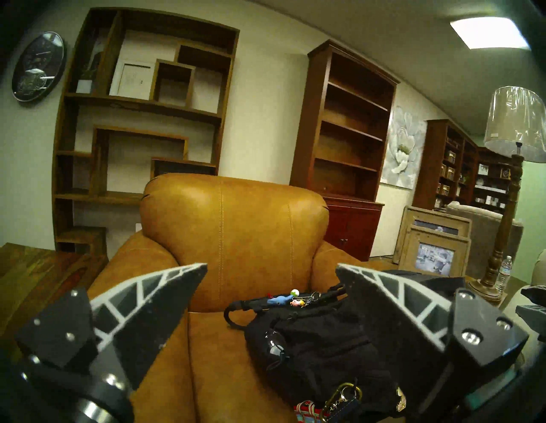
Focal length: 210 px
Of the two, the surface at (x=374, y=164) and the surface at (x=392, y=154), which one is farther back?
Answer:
the surface at (x=392, y=154)
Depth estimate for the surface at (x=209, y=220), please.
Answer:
0.73 metres
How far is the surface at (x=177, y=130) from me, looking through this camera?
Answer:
1.55 metres
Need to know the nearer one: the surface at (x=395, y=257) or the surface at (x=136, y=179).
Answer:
the surface at (x=395, y=257)
